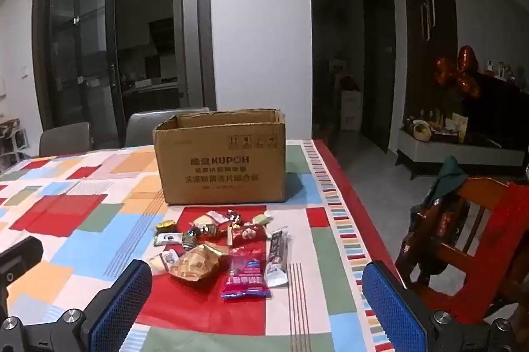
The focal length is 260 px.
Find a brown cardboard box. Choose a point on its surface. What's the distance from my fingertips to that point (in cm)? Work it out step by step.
Where the fingertips would meet: at (259, 255), depth ≈ 12.9 cm
Brown cardboard box: at (226, 156), depth ≈ 43.5 cm
Forward = object depth − fingertip depth = 43.5 − 12.9 = 30.6 cm
Right of the fingertips ≈ -5.3 cm
Down from the fingertips ≈ -8.5 cm
Distance = √(forward² + right² + down²) = √(30.6² + (-5.3)² + (-8.5)²) = 32.2 cm
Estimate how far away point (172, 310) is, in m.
0.269
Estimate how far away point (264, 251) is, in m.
0.365
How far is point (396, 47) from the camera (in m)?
2.147
